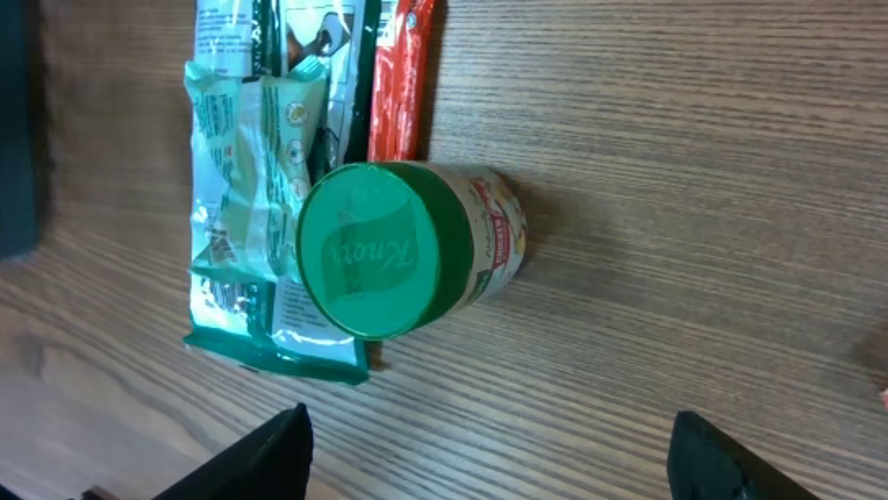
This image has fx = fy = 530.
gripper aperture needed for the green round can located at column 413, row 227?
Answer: It measures about 2.4 in.
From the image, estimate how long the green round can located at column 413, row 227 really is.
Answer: Roughly 3.8 in at its longest.
